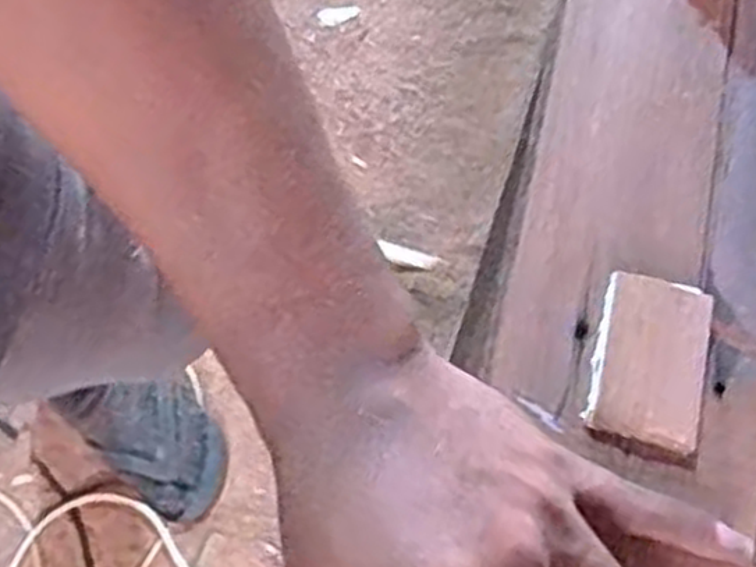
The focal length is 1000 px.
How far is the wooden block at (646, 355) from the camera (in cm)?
38.6
